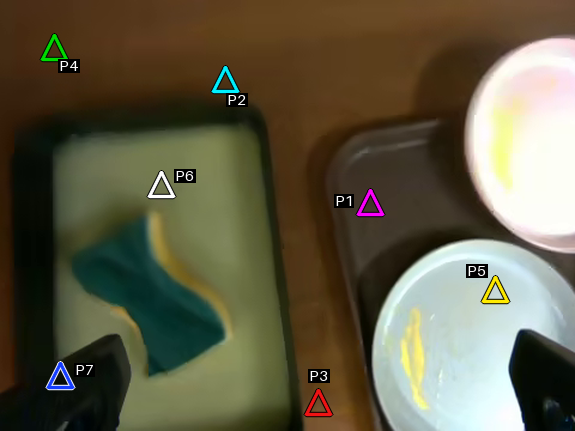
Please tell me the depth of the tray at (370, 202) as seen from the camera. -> ~13.4 inches
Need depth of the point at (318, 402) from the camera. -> ~12.2 inches
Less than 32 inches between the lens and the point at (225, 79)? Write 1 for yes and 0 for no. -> 1
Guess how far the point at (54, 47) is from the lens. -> ~14.3 inches
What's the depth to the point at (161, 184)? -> ~13.3 inches
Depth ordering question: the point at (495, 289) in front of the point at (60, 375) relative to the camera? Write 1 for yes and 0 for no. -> 0
